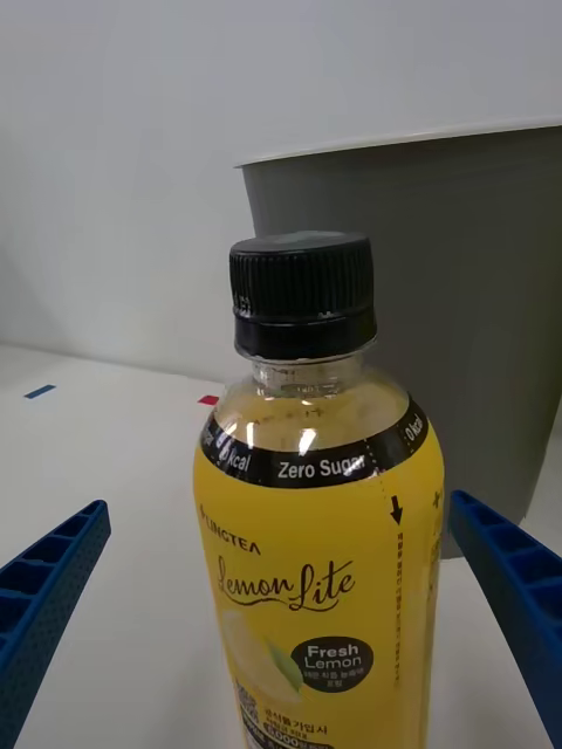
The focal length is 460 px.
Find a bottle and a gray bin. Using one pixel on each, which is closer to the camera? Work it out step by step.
Bottle: pixel (321, 508), depth ~ 8.8 cm
Gray bin: pixel (468, 261), depth ~ 18.9 cm
Compare the depths: 8.8 < 18.9
Closer: bottle
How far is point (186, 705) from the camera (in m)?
0.212
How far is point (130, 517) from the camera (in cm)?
33.8
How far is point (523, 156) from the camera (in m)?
0.168
